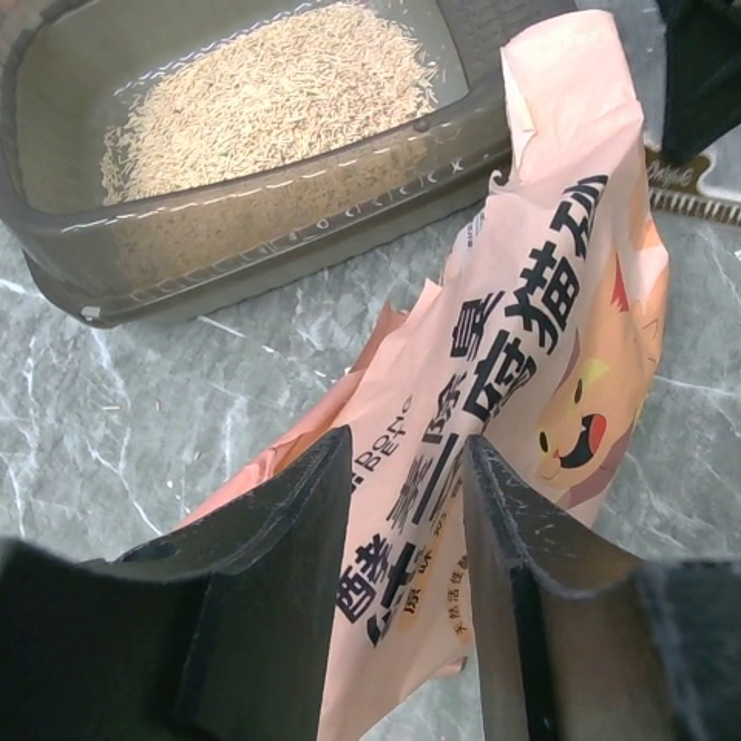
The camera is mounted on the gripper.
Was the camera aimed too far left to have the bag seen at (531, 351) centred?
yes
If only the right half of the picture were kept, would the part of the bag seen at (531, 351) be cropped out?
no
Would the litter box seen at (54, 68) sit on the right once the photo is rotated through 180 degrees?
yes
